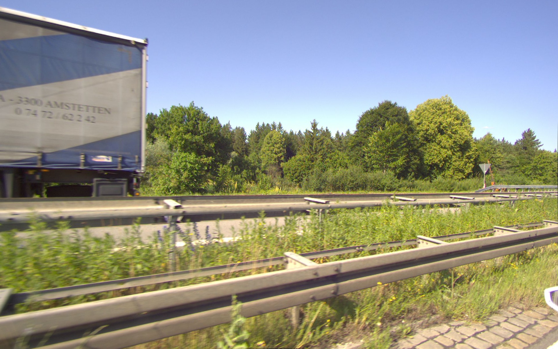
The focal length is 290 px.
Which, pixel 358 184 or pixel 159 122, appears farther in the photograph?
pixel 358 184

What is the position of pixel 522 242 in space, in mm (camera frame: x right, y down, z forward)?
(3602, 952, 4275)

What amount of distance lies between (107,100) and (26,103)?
1.38m

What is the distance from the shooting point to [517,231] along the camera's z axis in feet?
13.9

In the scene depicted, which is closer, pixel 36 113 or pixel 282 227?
pixel 282 227

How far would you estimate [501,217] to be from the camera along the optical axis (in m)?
5.49

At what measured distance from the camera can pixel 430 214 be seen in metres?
4.35

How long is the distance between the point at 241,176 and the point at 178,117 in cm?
1183

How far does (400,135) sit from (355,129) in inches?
1606

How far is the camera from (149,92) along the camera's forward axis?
6.82 metres

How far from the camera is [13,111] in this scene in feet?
18.3

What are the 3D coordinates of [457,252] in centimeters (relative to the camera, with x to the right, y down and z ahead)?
(210, 87, 341)

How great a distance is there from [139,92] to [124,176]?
1.97m

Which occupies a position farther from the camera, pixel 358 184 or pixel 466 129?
pixel 466 129

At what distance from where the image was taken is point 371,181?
24.1 metres

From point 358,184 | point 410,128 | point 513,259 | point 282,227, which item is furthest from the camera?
point 410,128

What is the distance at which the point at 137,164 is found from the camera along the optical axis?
6646 mm

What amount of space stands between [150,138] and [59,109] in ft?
5.89

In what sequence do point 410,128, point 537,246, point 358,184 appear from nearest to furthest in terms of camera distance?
point 537,246
point 358,184
point 410,128

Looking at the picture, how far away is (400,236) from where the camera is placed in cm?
353

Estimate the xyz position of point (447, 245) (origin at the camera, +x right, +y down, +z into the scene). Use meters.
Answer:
(1.89, 0.75, 3.25)

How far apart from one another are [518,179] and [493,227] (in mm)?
46694

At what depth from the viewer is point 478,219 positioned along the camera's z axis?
5025mm
